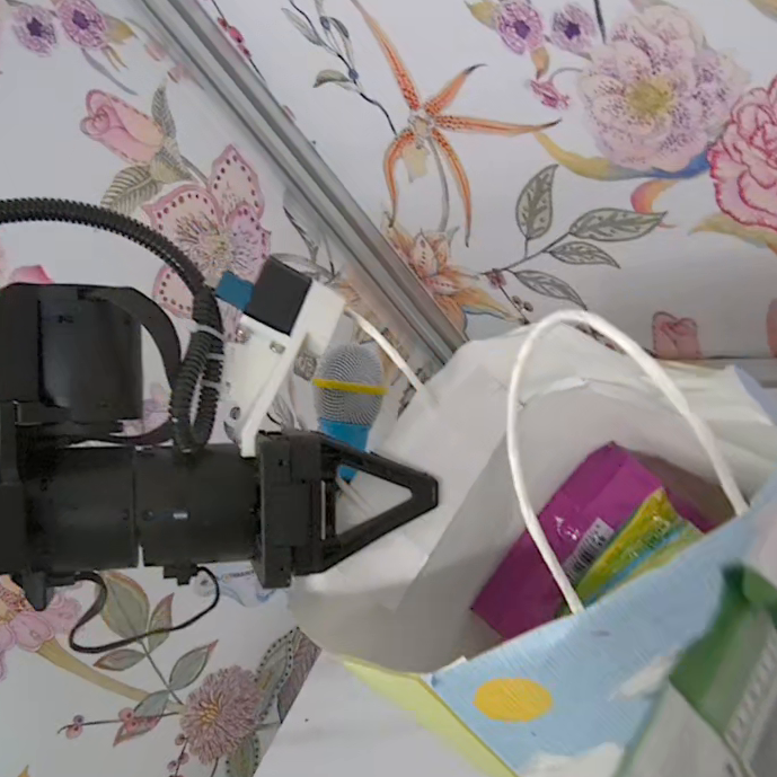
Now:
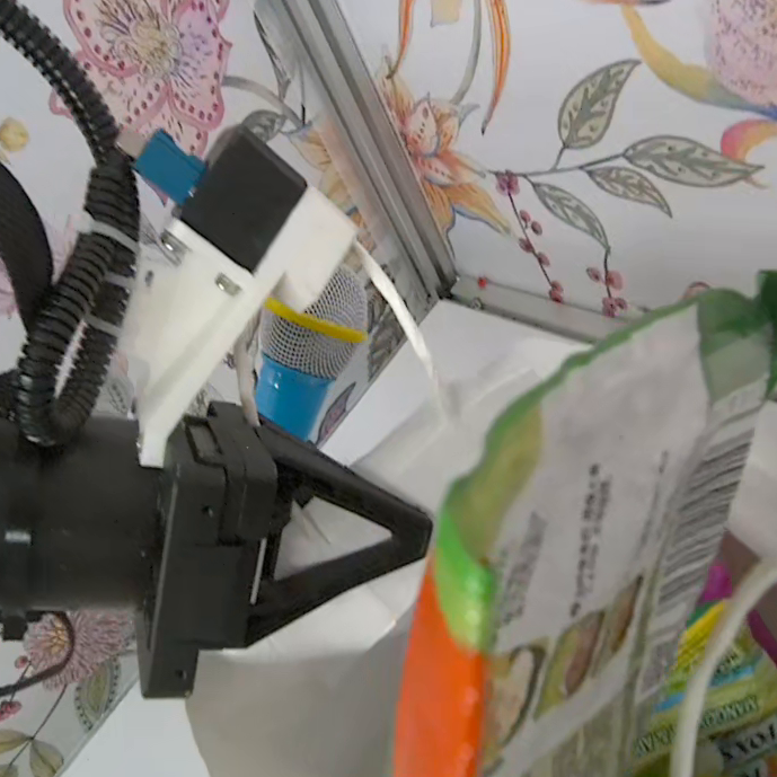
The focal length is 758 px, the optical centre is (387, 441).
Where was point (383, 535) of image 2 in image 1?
[406, 494]
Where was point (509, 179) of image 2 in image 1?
[496, 275]
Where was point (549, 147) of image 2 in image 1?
[517, 242]
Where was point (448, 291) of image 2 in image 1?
hidden
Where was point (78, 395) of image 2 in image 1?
[202, 424]
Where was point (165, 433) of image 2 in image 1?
[252, 438]
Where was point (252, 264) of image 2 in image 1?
[288, 331]
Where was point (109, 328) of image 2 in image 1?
[214, 386]
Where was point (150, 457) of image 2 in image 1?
[247, 451]
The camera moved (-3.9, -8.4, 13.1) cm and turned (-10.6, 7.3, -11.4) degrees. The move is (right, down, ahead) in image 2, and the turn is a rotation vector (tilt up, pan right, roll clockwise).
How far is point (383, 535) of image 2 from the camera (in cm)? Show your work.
Same point in image 1: (406, 494)
Lens distortion: small
Without the rotation = (406, 494) rotated by (10.6, -7.3, 11.4) degrees = (312, 347)
Parallax in y = 347 - 535 = -188 px
Pixels from centre = 347 - 441 = -94 px
Depth = (focal length * move down - pixels from centre * move ahead) / parallax = (758 * (-8.4) - (-94) * 13.1) / (-188) = (-6367.2 - (-1231.4)) / (-188) = -5135.8 / (-188) = 27.3 cm
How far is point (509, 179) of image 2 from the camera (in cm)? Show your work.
Same point in image 1: (496, 275)
Lens distortion: small, but non-square pixels can throw off triangulation
Depth by eye ~ 60.4 cm
